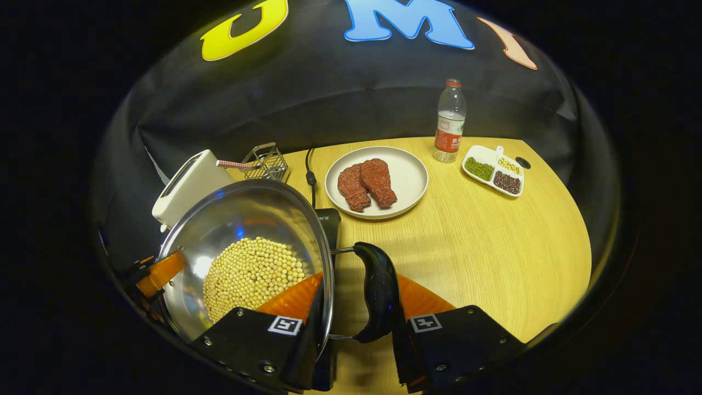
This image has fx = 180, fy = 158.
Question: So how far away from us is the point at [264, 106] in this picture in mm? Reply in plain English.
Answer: The distance from the camera to the point at [264, 106] is 373 millimetres.

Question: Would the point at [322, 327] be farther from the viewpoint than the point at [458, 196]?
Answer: no

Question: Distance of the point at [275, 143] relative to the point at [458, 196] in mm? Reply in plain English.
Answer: The distance from the point at [458, 196] to the point at [275, 143] is 439 millimetres.

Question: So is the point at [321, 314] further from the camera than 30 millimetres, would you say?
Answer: yes

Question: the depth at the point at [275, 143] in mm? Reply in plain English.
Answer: The distance between the lens and the point at [275, 143] is 384 millimetres.

